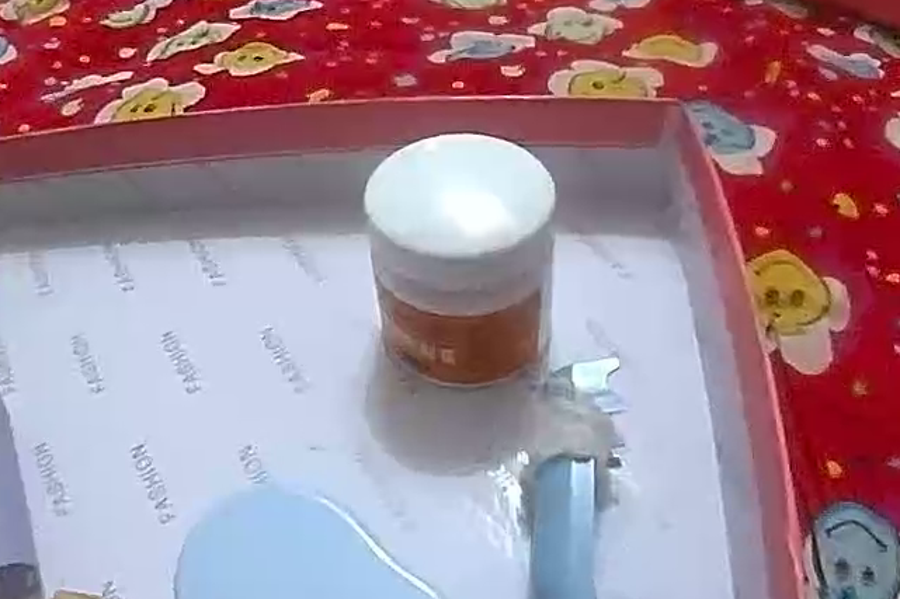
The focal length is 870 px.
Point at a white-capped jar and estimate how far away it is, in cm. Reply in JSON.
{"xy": [455, 204], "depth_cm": 17.3}
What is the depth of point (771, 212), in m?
0.217
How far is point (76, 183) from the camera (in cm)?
24.7
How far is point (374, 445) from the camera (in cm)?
19.3
